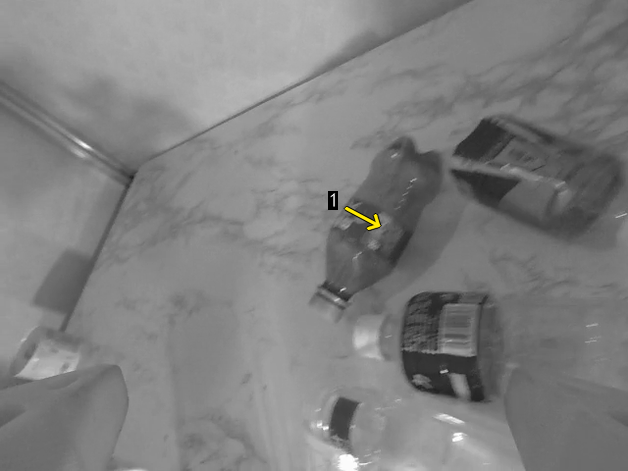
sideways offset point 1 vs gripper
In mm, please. Right: 46 mm
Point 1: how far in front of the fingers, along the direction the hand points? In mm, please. About 204 mm
